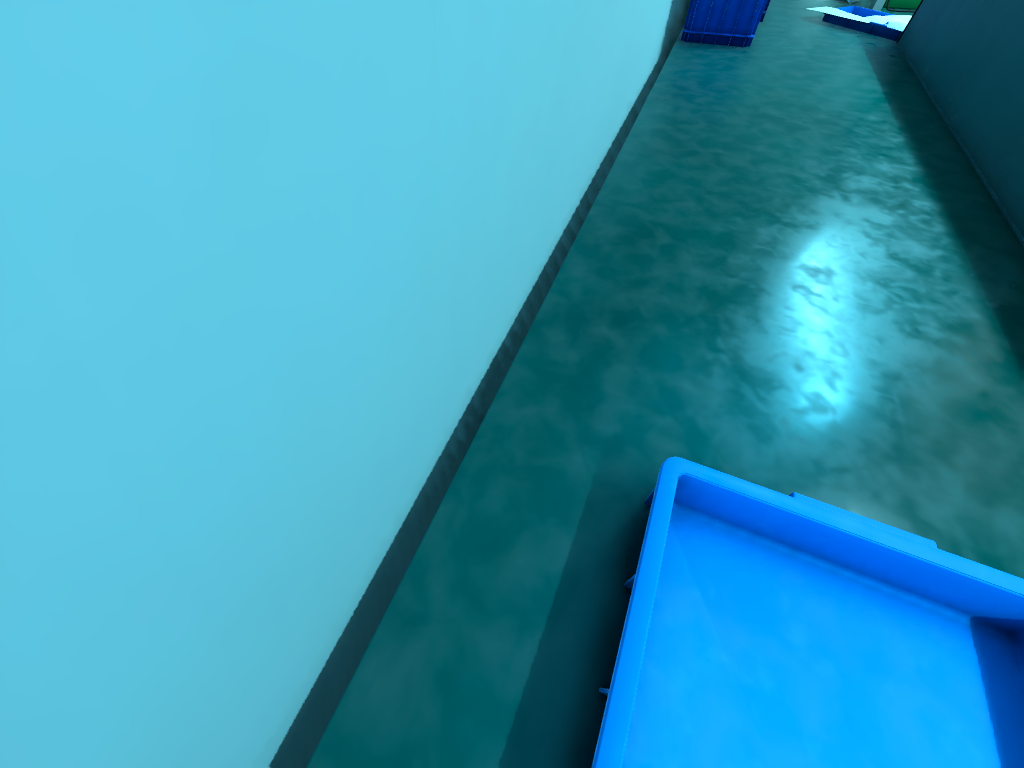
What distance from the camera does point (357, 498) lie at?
29.8cm

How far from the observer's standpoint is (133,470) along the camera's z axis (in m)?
0.143

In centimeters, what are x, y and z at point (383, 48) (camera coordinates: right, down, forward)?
(-6.4, -16.6, 19.4)

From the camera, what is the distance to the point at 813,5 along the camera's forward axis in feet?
4.901

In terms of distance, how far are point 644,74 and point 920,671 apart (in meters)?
1.325

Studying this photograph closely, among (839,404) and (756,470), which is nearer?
(756,470)

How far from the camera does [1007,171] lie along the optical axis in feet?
2.146

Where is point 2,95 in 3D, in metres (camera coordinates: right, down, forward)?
(-0.119, -0.068, 0.092)

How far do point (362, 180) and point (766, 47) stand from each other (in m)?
1.581

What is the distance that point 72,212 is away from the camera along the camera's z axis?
0.356 feet

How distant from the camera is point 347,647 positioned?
0.359 m

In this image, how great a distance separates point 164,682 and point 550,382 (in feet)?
1.182

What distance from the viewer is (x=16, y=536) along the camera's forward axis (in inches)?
4.62

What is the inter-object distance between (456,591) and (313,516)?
0.135 meters

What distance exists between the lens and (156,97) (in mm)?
118

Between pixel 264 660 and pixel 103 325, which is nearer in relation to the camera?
pixel 103 325

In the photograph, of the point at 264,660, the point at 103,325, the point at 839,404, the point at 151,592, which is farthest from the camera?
the point at 839,404

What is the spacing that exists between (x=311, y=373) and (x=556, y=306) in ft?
1.182

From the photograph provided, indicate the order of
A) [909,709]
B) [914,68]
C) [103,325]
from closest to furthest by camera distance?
1. [103,325]
2. [909,709]
3. [914,68]

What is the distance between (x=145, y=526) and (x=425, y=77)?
26.4 centimetres

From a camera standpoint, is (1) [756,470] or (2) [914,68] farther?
(2) [914,68]

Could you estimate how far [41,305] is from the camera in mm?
108

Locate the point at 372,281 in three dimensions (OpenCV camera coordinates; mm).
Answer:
(-85, -63, 239)
